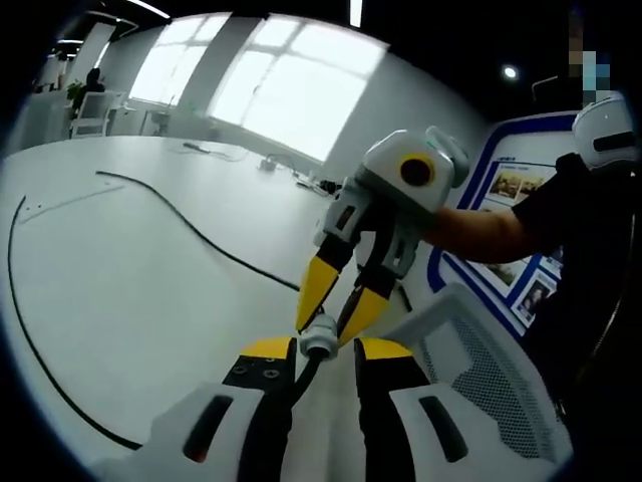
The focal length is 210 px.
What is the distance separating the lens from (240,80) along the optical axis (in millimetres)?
1992

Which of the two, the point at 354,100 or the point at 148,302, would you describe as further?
the point at 354,100

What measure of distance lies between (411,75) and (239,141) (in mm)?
2241

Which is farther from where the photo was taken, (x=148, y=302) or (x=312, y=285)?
(x=148, y=302)

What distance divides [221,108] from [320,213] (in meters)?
2.460

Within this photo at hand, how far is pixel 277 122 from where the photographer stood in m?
2.161

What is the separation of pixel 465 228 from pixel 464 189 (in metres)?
2.266

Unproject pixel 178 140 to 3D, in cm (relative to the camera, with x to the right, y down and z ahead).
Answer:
(-89.4, -62.6, 95.5)

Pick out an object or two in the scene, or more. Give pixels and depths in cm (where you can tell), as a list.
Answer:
- gland (318,337): 11.0 cm
- cable (306,374)

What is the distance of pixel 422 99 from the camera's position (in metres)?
1.848

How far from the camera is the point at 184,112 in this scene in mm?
2085

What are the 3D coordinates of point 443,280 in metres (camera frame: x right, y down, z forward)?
(1.199, 0.379, 1.880)

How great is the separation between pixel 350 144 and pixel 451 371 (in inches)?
90.95

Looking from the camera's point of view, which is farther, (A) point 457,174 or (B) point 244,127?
(B) point 244,127

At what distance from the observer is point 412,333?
264 mm

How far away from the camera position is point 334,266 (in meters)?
0.146

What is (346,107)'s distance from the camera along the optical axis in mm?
2029

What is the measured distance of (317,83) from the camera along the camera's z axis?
1958 millimetres
